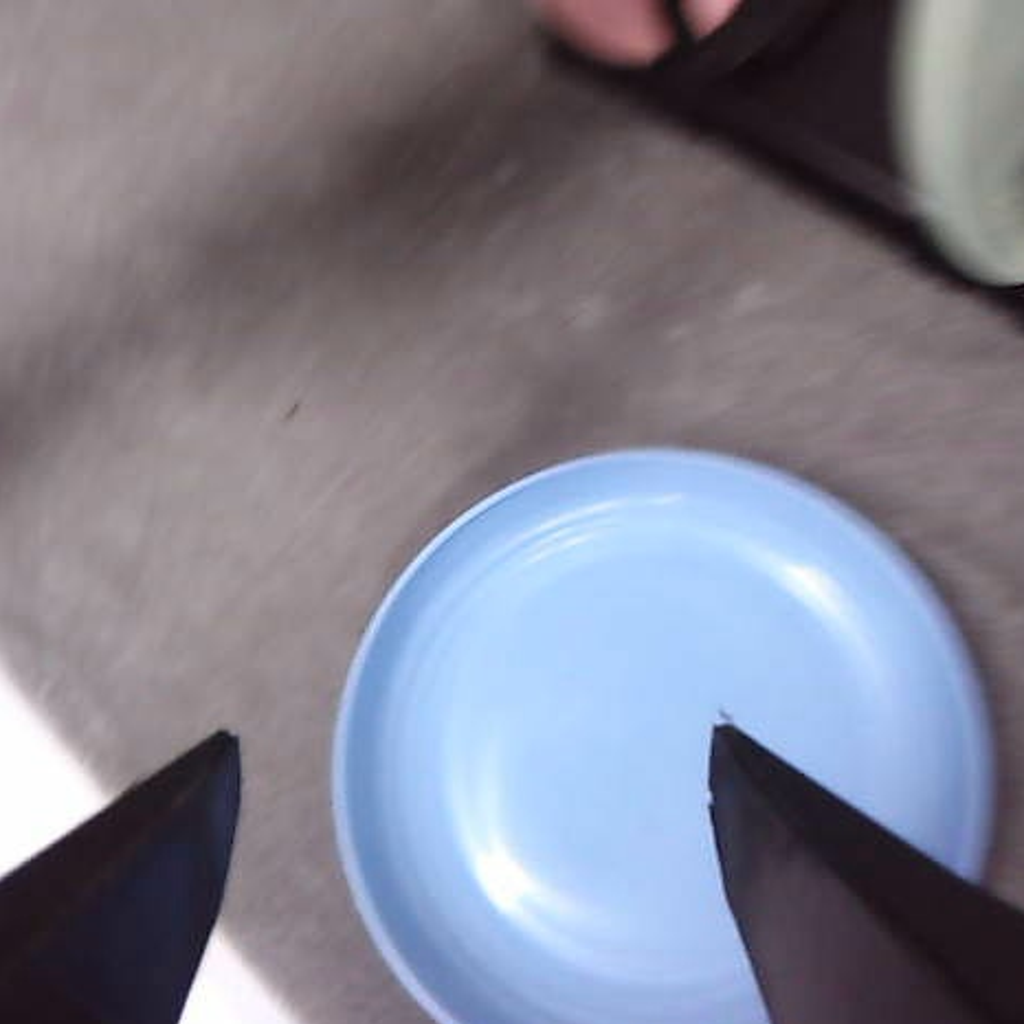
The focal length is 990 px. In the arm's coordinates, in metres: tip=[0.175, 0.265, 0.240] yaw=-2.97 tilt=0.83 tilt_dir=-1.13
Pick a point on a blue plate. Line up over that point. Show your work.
Blue plate: pixel (548, 671)
Where the gripper would land: (654, 893)
Offset right in the image ≈ -0.031 m
Offset up in the image ≈ 0.071 m
Image right, in the arm's axes = (cos(yaw), sin(yaw)) = (cos(-2.97), sin(-2.97)) = (-0.985, -0.171)
Image up, in the arm's axes = (-sin(yaw), cos(yaw)) = (0.171, -0.985)
Move = offset right * image right + offset up * image up = -0.031 * (-0.985, -0.171) + 0.071 * (0.171, -0.985) = (0.043, -0.065) m
Target = tip + move = (0.175, 0.265) + (0.043, -0.065) = (0.218, 0.200) m
Length of the move = sqrt(0.043^2 + (-0.065)^2) = 0.078 m
Lined up before moving (within 0.02 m)? 0.078 >= 0.02, so no
